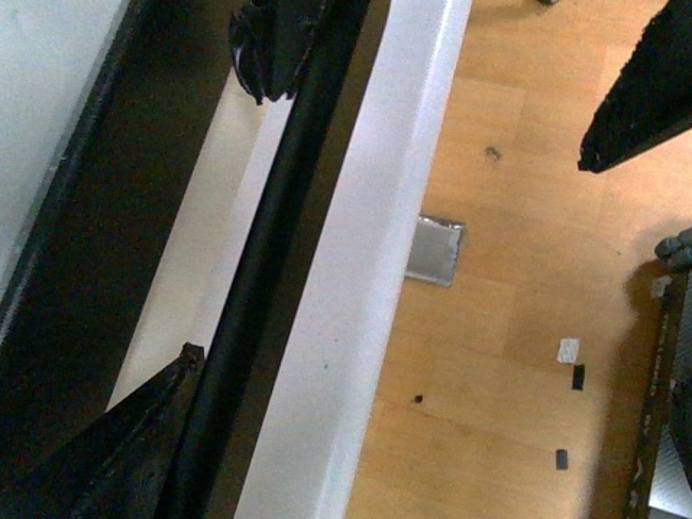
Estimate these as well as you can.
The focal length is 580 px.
Work out how far the point at (631, 64) is from the camera's viewpoint. (Unit: centimetres)
Answer: Estimated at 10.9 centimetres.
How far apart are the long black handle at (252, 280) and the point at (348, 74) in real space, point to point in centimetres?
Answer: Best guess: 3.7 centimetres.
Depth to the long black handle at (252, 280), please. (Unit: centimetres)
Answer: 9.3 centimetres from the camera.
Is the point at (623, 502) or is the point at (348, 74) the farther one from the camera?
Answer: Probably the point at (623, 502).
How distant is the point at (351, 464) from the point at (514, 3) in centimetres?
Answer: The distance is about 96.6 centimetres.
